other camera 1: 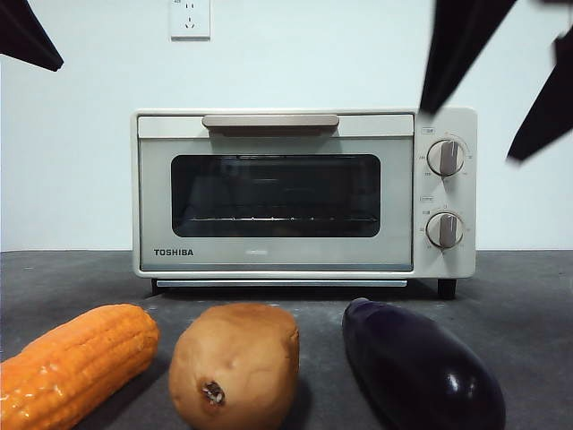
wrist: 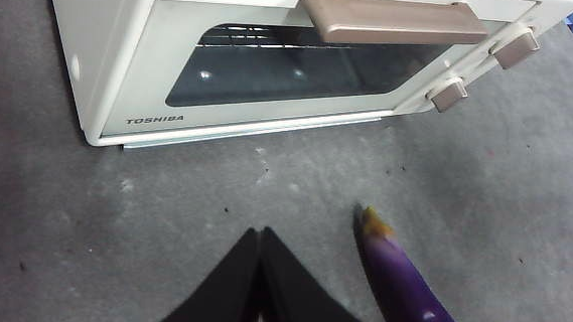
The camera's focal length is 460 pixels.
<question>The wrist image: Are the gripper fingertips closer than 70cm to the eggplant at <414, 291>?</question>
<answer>yes</answer>
